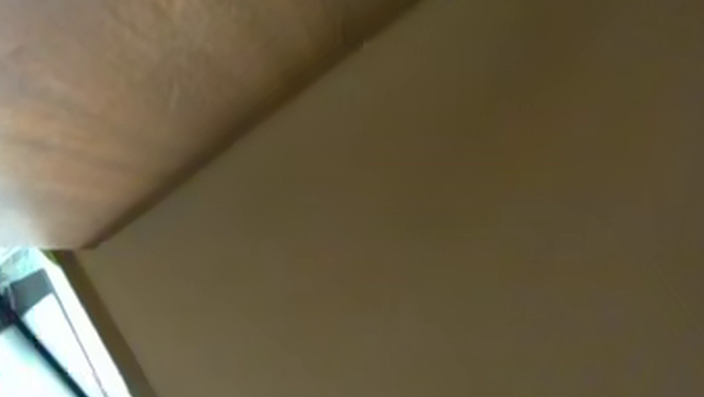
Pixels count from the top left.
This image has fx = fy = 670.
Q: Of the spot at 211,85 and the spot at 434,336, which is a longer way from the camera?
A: Of the spot at 211,85 and the spot at 434,336, the one with the larger depth is the spot at 434,336.
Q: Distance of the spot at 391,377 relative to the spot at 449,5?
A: Between the spot at 449,5 and the spot at 391,377, the distance is 16.4 in.
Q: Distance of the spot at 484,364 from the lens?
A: The estimated depth of the spot at 484,364 from the camera is 29.1 in.
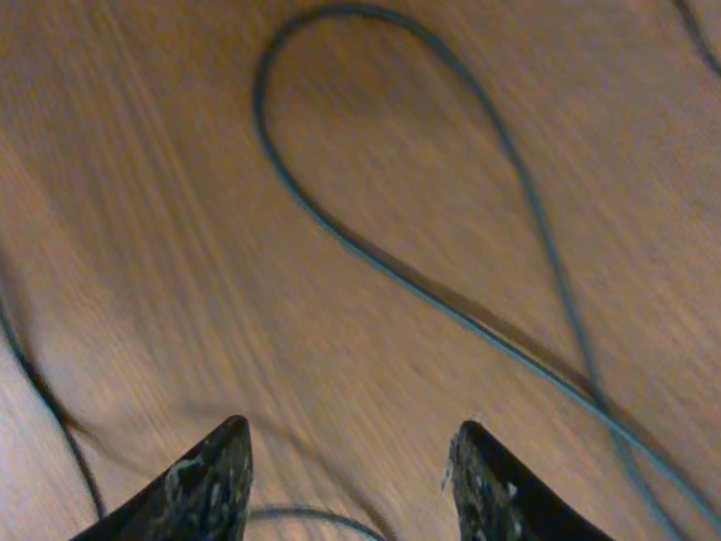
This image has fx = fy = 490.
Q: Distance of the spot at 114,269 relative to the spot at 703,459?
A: Between the spot at 703,459 and the spot at 114,269, the distance is 10.5 in.
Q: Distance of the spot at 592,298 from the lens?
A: The estimated depth of the spot at 592,298 from the camera is 8.5 in.
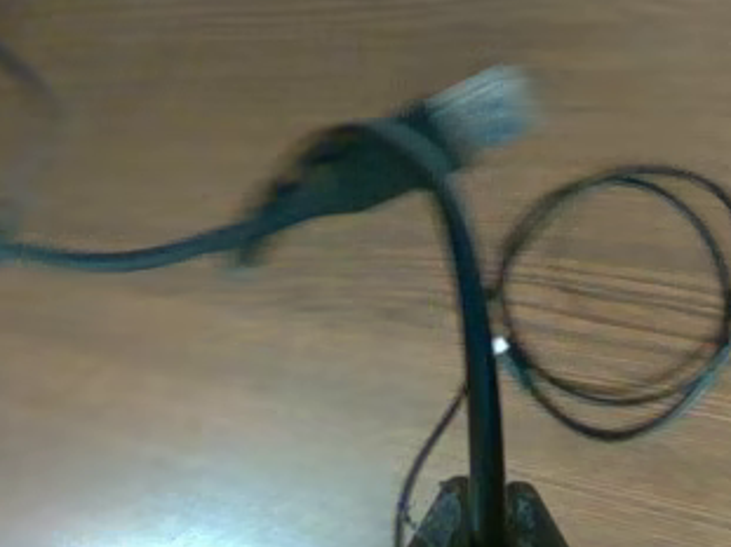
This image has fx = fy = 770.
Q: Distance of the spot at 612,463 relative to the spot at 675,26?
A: Between the spot at 675,26 and the spot at 612,463, the distance is 8.3 in.
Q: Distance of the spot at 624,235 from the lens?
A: The estimated depth of the spot at 624,235 from the camera is 13.8 in.
